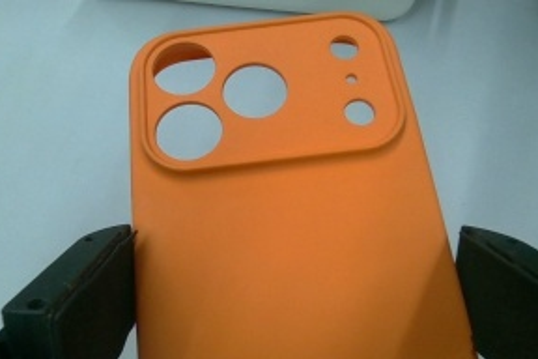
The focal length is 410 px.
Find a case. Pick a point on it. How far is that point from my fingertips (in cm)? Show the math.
Where the fingertips would meet: pixel (285, 251), depth ≈ 11.4 cm
Case: pixel (294, 260), depth ≈ 8.6 cm
Ahead = object depth - fingertip depth = 8.6 - 11.4 = -2.8 cm
Right of the fingertips ≈ 0.0 cm
Down from the fingertips ≈ 0.0 cm
Total distance = sqrt(ahead^2 + right^2 + down^2) = sqrt((-2.8)^2 + 0.0^2 + 0.0^2) = 2.8 cm
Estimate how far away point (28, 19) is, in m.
0.338
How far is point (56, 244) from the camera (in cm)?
24.0
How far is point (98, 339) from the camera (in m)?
0.073
